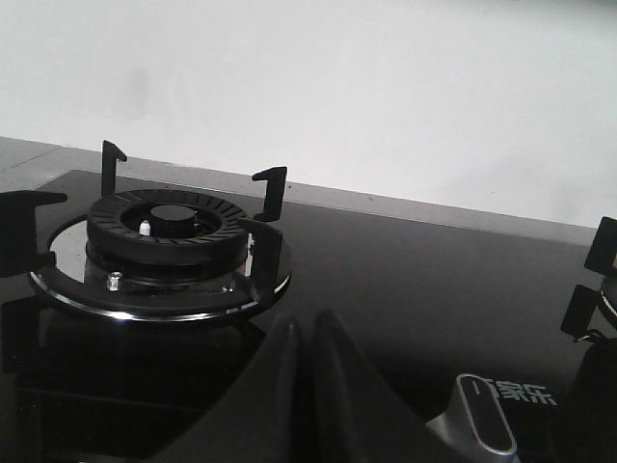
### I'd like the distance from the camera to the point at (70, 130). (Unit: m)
0.574

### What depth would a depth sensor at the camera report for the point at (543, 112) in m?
0.579

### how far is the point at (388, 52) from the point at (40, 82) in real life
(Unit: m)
0.403

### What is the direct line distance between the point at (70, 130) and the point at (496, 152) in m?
0.520

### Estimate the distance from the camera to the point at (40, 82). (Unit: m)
0.555

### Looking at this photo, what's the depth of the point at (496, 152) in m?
0.595

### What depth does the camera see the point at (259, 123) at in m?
0.575

